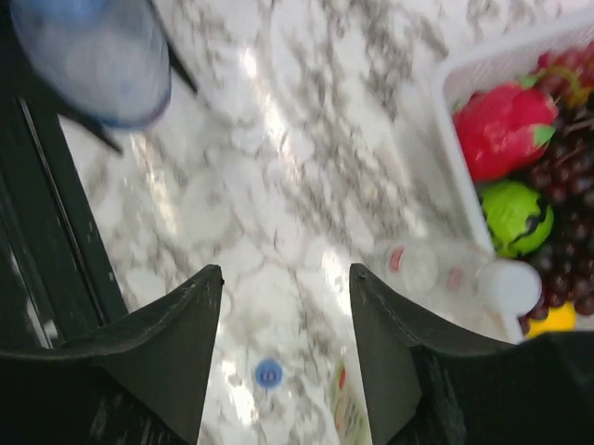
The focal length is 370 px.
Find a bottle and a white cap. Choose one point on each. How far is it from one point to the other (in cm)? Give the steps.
Bottle: pixel (444, 273), depth ~ 27.5 cm
White cap: pixel (508, 285), depth ~ 21.9 cm
Difference in the image plane ~ 1.7 cm
Depth difference = 27.5 - 21.9 = 5.6 cm
Straight-line distance = sqrt(difference in the image plane**2 + depth difference**2) = sqrt(1.7**2 + 5.6**2) = 5.9 cm
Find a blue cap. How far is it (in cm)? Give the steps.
Position in the image: (269, 371)
Edge pixels: (269, 359), (269, 387)
Apparent span = 387 - 359 = 28 px
Physical span ~ 3.4 cm
Distance = focal length * physical span / apparent span = 370 * 3.4 / 28 = 44.9 cm
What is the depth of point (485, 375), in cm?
4.6
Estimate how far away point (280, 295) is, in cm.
43.5
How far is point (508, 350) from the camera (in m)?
0.04
